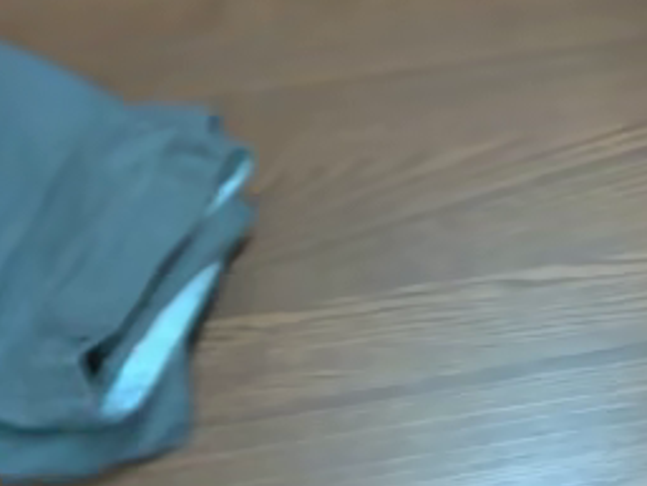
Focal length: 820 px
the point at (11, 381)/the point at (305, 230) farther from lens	point at (305, 230)
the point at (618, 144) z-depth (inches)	25.3
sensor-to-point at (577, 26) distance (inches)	28.0
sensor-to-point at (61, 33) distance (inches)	30.0
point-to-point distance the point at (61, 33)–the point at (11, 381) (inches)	14.7
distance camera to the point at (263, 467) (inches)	21.5
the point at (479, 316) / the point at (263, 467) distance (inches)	7.1
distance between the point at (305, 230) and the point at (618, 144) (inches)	10.3
